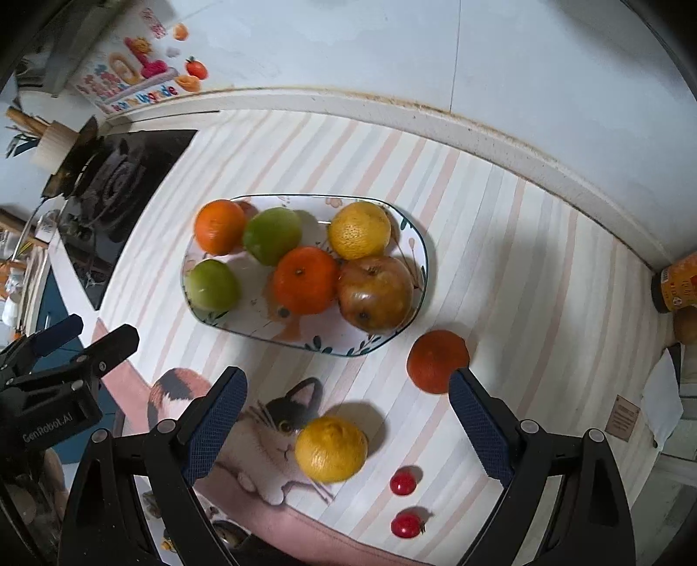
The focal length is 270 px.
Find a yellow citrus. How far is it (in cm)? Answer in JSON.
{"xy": [360, 230], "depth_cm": 22.4}
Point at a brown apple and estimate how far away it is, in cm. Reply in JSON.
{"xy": [376, 292], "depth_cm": 19.2}
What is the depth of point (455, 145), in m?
0.29
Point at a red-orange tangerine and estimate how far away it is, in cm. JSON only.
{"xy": [438, 360], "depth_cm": 19.8}
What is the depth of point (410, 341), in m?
0.25
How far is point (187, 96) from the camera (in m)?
0.39
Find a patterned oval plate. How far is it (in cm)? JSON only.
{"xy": [416, 244], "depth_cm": 24.6}
